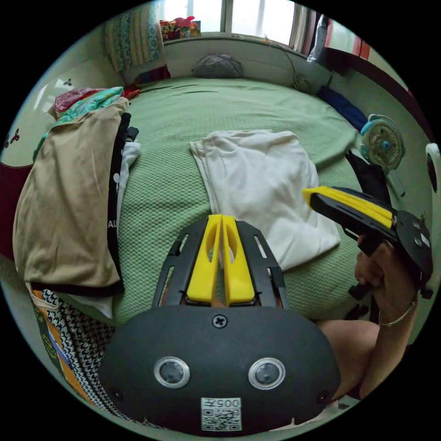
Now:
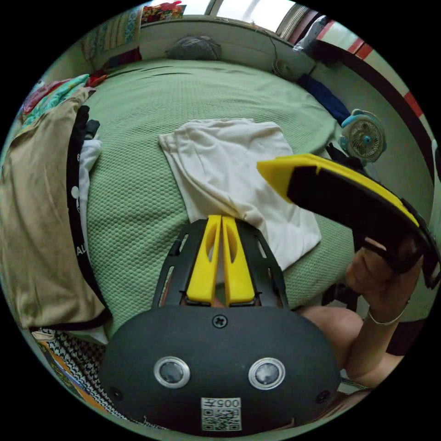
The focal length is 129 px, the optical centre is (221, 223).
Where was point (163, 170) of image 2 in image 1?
[192, 170]
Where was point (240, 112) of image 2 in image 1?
[261, 124]
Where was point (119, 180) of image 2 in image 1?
[155, 175]
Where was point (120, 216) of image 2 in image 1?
[152, 202]
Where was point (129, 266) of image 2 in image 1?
[152, 245]
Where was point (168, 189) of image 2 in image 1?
[195, 184]
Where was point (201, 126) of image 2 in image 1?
[225, 135]
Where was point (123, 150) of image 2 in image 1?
[159, 153]
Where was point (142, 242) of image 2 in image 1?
[167, 225]
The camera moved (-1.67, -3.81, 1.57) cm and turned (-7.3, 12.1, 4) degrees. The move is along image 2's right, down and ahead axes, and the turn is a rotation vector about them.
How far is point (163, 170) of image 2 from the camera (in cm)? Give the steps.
Same point in image 1: (192, 170)
Lens distortion: too large to triangulate
Estimated depth ~ 17.4 cm
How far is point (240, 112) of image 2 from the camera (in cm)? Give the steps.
Same point in image 1: (261, 124)
Lens distortion: too large to triangulate
Estimated depth ~ 25.0 cm
